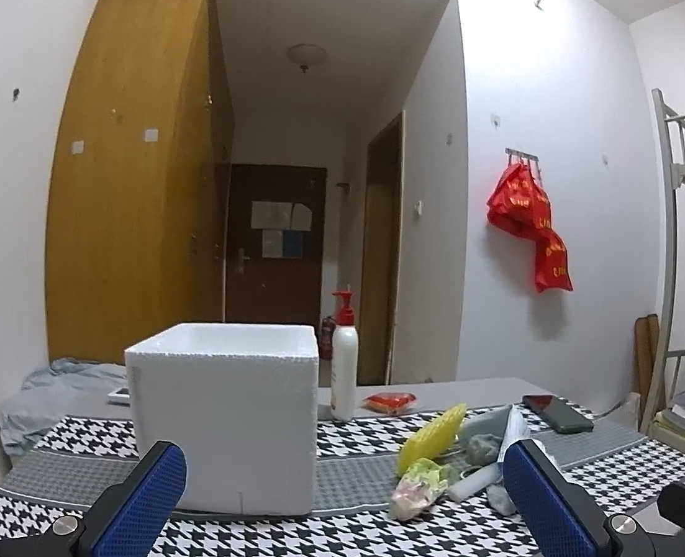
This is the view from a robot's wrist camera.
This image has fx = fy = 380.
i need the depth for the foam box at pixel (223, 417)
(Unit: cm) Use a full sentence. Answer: In this image, the depth of the foam box at pixel (223, 417) is roughly 30.0 centimeters.
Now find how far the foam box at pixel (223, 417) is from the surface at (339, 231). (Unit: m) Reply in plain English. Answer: Straight-line distance, the surface at (339, 231) to the foam box at pixel (223, 417): 3.861 meters.
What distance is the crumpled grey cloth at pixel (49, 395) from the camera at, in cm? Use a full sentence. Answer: The crumpled grey cloth at pixel (49, 395) sits 104.2 centimeters from the camera.
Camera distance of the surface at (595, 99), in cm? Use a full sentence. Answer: In camera coordinates, the surface at (595, 99) has a depth of 175.8 centimeters.
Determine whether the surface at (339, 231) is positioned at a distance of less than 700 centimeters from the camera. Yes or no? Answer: yes
